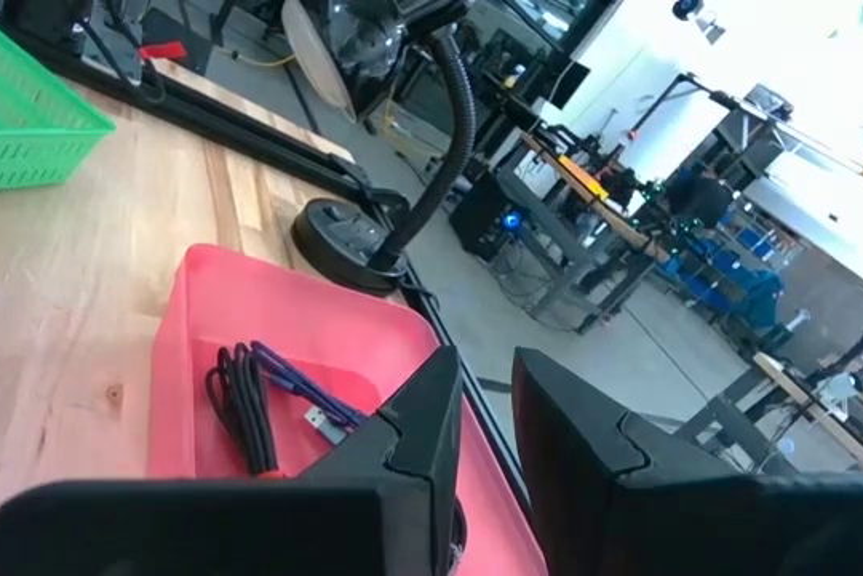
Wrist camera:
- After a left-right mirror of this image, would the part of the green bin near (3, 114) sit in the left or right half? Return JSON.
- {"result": "right"}
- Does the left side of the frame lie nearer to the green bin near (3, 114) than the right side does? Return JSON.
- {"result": "yes"}
